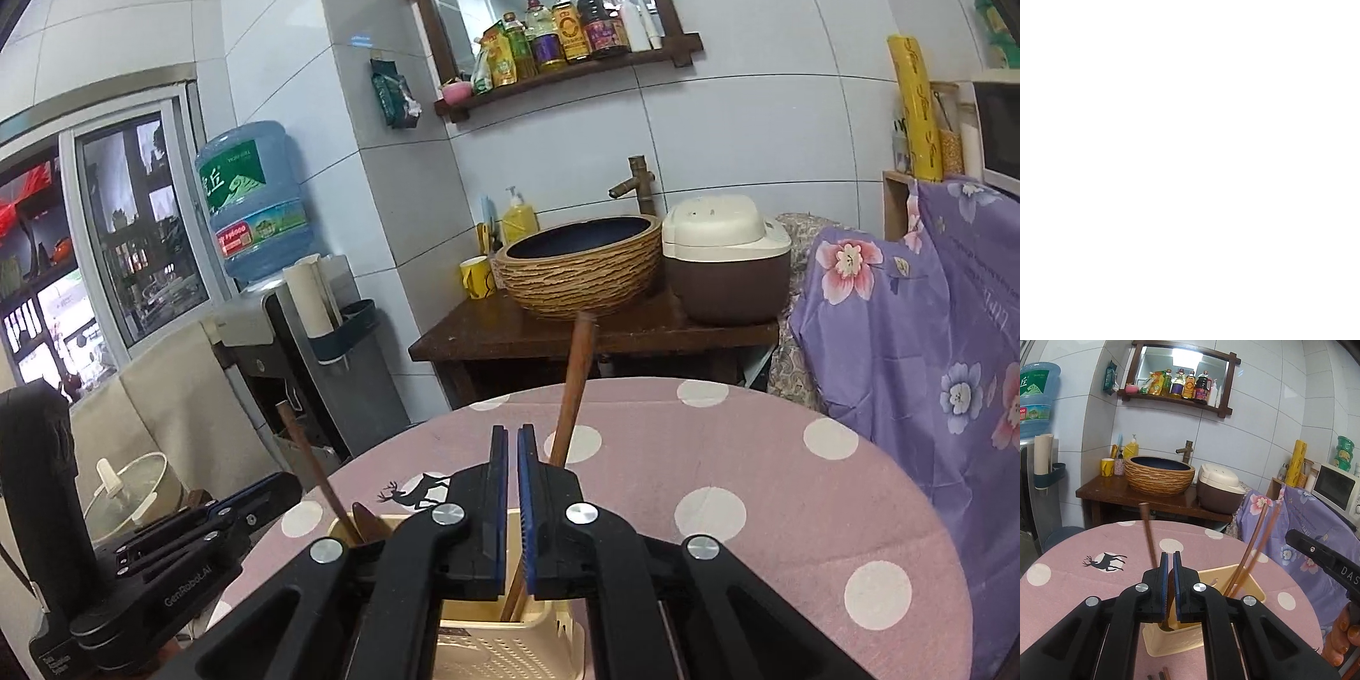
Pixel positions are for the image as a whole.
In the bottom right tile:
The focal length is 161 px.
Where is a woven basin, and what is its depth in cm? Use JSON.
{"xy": [1160, 477], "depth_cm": 69.3}
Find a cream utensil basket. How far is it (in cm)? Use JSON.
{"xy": [1251, 587], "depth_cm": 18.2}
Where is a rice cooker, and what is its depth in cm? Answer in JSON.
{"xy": [1218, 487], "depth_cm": 65.2}
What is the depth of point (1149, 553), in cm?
41.7
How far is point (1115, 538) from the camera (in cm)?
44.3
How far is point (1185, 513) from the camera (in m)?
0.729
